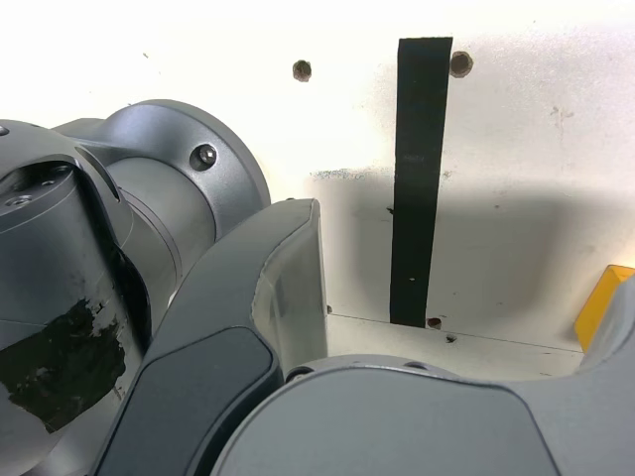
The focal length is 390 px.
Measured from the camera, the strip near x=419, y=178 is 17.7 cm away.
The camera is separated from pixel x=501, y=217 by 17.6 cm.
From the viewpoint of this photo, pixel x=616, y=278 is 16.9 cm away.
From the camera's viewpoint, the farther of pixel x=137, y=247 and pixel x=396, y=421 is pixel x=137, y=247.
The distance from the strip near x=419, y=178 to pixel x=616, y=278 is 9.6 cm.
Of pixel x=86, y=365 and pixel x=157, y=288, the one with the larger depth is pixel x=157, y=288.
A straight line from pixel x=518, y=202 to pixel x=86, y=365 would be 18.1 cm long.
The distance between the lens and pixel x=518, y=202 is 17.0 cm.
